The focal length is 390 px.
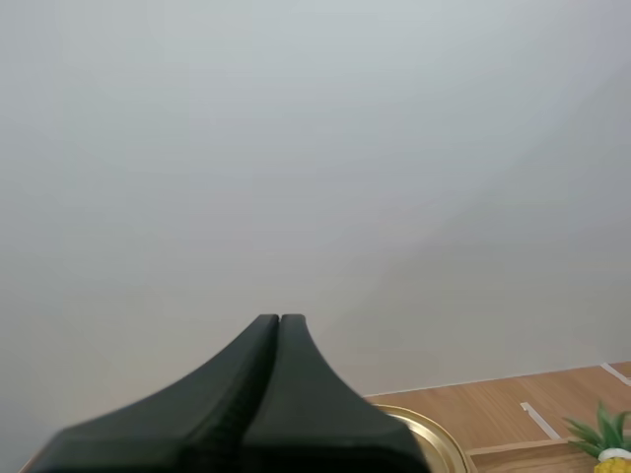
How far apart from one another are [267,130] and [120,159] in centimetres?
18.1

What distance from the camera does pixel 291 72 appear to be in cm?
45.7

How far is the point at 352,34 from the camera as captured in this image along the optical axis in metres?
0.45

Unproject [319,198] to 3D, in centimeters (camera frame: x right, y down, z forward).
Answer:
(-0.1, -4.2, 49.7)

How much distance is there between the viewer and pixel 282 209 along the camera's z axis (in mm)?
496

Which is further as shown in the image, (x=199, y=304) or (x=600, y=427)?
(x=199, y=304)

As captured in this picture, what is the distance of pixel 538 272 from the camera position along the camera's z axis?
0.55m

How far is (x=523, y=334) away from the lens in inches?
22.41

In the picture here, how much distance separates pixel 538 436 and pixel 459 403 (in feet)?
0.33

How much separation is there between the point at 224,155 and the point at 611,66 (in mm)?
505

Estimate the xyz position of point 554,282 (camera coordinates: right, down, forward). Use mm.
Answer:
(340, 75, 554)

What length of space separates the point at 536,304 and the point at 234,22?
21.87 inches

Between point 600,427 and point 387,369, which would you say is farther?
point 387,369

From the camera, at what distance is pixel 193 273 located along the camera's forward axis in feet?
1.67

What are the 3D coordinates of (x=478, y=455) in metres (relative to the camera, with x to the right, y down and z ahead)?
(0.174, 0.247, 0.418)

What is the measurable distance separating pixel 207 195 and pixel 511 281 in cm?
43.6

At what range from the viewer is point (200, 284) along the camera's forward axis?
20.16 inches

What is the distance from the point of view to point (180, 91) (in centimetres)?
45.0

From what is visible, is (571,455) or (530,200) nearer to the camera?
(571,455)

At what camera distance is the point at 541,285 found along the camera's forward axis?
21.77 inches

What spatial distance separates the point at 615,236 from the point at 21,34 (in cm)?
79.3
